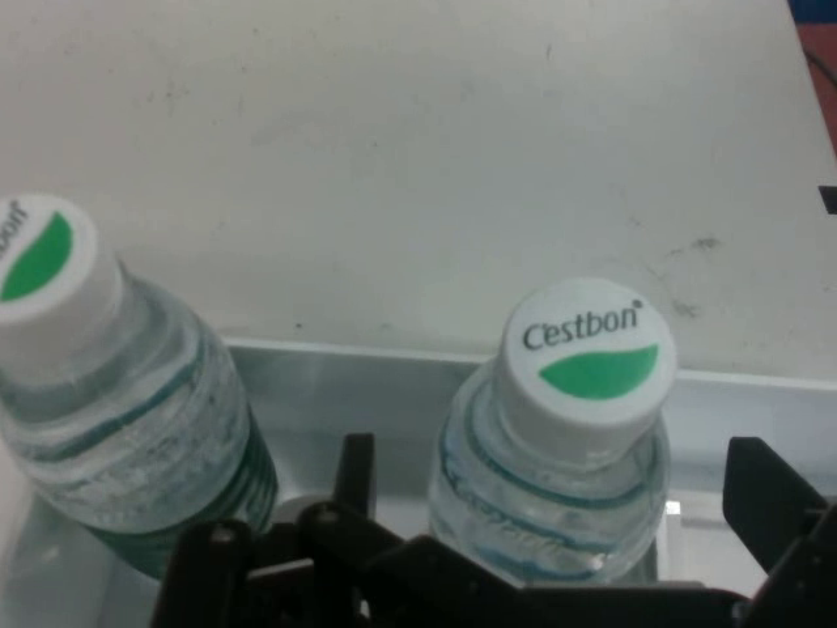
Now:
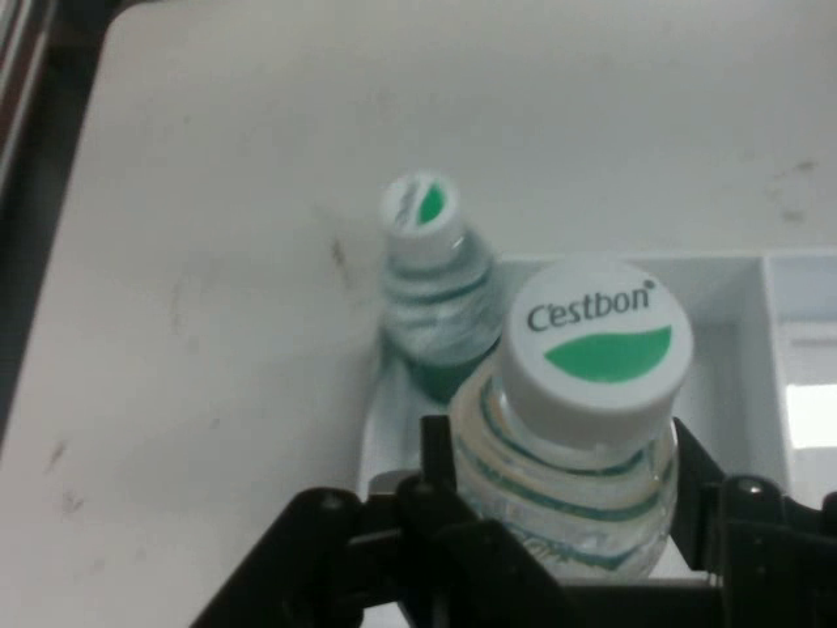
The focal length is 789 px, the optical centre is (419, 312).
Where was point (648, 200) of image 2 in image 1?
[504, 268]
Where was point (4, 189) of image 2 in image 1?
out of view
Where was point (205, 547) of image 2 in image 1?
out of view
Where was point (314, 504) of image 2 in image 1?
on the gripper
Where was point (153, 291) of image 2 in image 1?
out of view
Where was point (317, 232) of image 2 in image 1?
hidden
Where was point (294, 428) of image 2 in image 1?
out of view
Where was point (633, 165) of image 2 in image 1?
[490, 219]
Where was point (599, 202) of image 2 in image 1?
[442, 264]
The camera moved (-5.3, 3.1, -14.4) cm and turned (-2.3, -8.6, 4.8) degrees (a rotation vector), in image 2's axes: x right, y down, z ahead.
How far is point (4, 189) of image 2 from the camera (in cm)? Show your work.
Match in image 1: out of view, so can't triangulate
Depth: about 62.1 cm
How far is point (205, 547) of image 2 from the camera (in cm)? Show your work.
Match in image 1: out of view, so can't triangulate
Depth: about 46.4 cm
